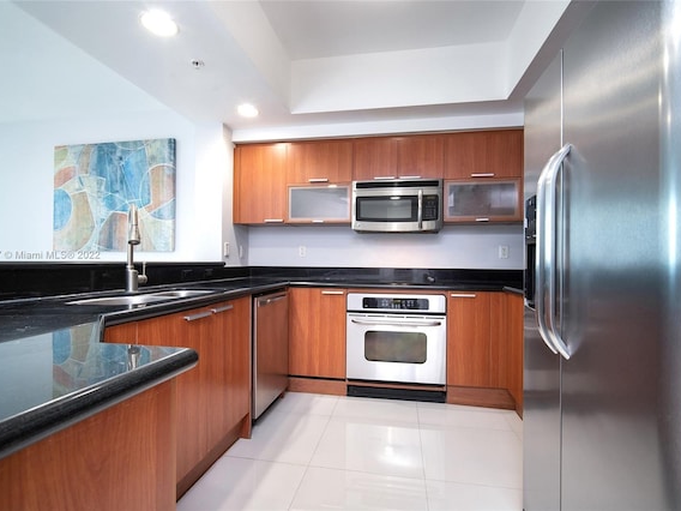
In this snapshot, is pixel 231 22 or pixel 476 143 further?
pixel 476 143

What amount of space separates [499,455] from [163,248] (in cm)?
308

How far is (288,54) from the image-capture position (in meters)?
2.54

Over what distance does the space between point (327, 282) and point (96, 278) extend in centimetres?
163

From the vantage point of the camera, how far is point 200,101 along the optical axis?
2.44 m

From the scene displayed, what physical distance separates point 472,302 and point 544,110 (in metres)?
1.59

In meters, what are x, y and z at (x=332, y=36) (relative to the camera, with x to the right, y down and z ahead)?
(-0.06, -1.57, 2.36)

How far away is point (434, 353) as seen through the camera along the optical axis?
2.51 meters

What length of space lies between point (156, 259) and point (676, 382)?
3.42 m

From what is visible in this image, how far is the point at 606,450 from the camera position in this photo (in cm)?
84

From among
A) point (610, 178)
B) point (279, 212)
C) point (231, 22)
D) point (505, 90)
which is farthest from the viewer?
point (279, 212)

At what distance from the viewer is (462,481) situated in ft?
5.35

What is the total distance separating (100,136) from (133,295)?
239cm

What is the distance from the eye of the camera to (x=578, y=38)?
38.6 inches

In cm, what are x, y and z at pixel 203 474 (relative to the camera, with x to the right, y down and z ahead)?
(-69, 110, 163)

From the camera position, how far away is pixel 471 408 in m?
2.47

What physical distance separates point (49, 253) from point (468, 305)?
4013 mm

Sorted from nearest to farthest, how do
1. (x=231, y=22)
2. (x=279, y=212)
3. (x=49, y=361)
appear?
(x=49, y=361)
(x=231, y=22)
(x=279, y=212)

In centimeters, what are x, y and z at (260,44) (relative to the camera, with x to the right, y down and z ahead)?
(-51, -133, 205)

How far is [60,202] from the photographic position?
3196 mm

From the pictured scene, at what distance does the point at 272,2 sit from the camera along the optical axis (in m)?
2.03

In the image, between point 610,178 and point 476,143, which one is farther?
point 476,143

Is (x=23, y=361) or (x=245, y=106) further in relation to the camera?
(x=245, y=106)
